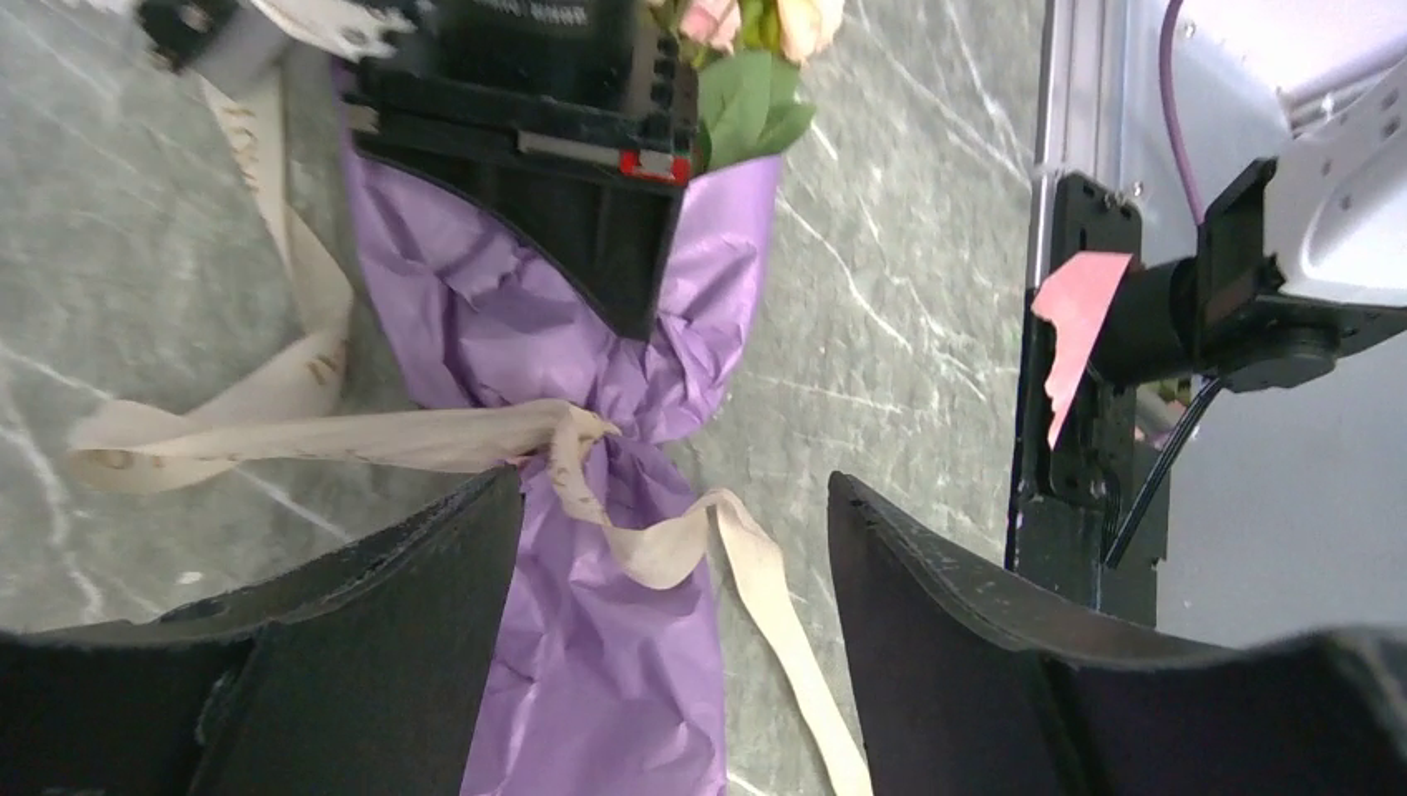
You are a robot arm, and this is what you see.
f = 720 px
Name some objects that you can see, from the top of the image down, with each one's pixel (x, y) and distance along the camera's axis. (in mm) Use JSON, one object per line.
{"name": "beige ribbon", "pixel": [281, 410], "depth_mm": 229}
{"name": "flower bouquet", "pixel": [604, 677], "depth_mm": 202}
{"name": "purple wrapping paper", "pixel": [601, 682], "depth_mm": 202}

